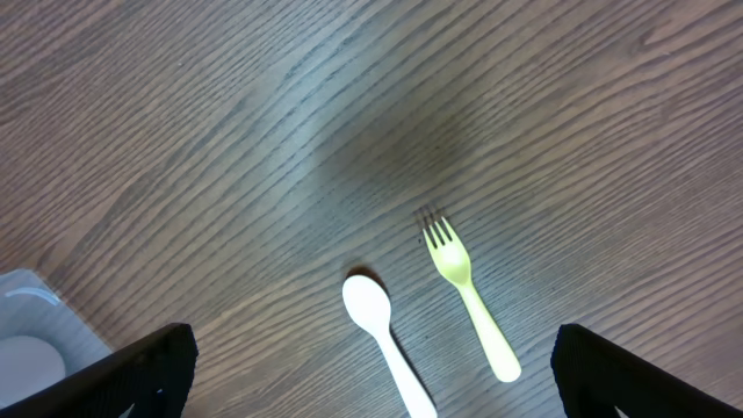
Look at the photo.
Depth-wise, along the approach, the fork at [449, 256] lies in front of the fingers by 0.170 meters.
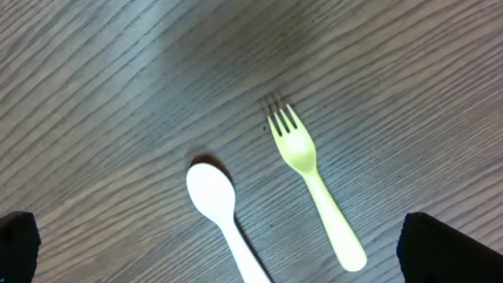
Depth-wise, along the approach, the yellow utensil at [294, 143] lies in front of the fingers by 0.170 meters.
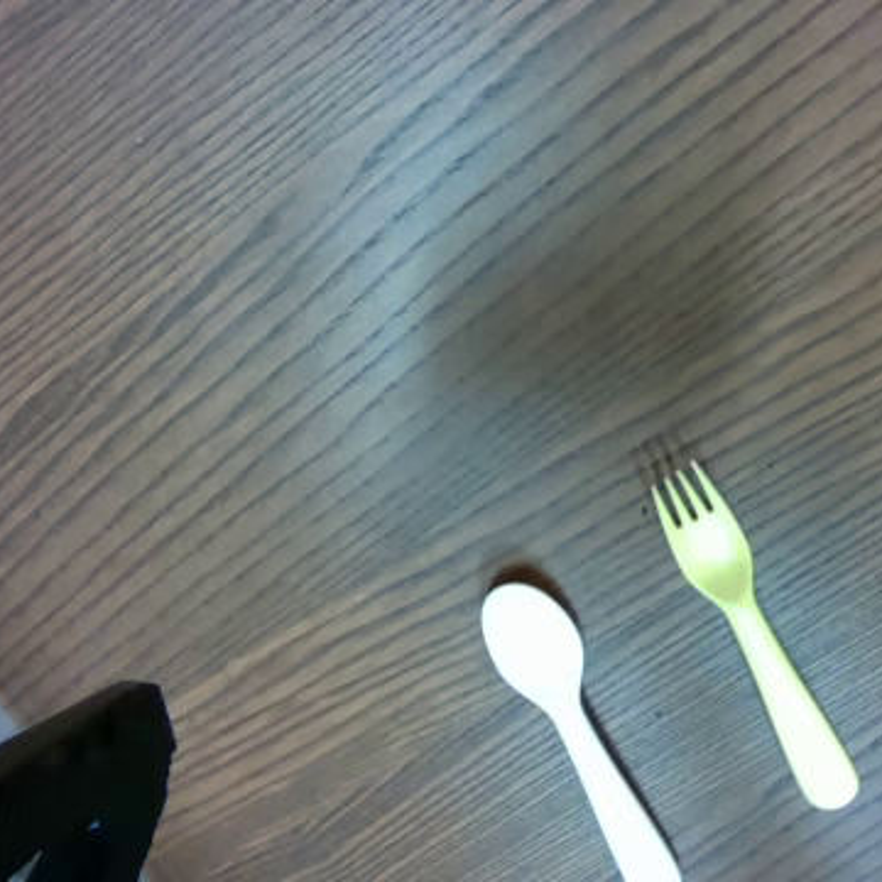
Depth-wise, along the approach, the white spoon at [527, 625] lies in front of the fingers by 0.165 meters.
